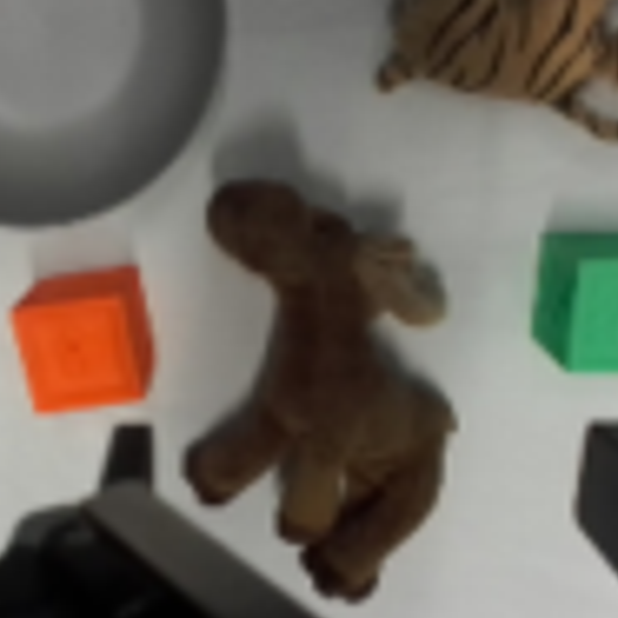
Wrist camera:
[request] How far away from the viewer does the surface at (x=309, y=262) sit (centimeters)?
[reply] 36.1 cm
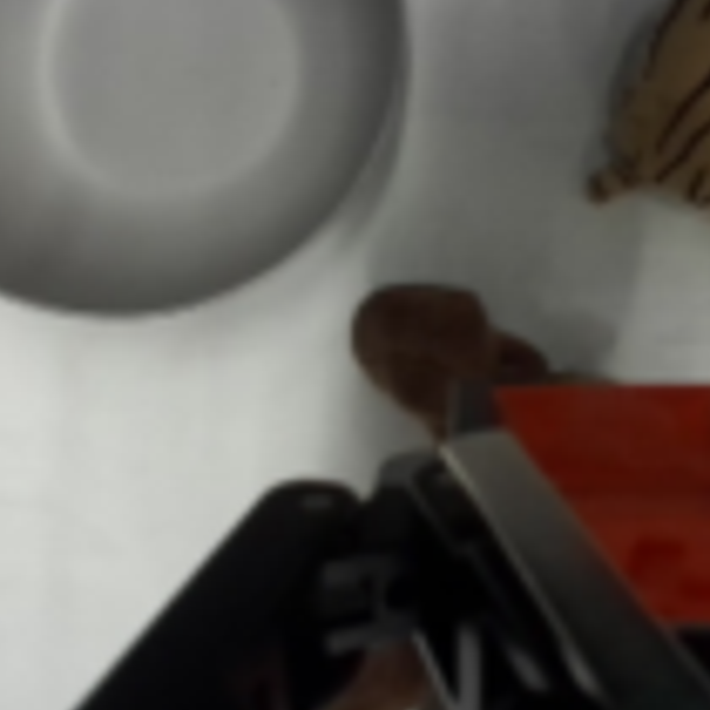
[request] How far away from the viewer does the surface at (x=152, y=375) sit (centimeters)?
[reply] 32.4 cm
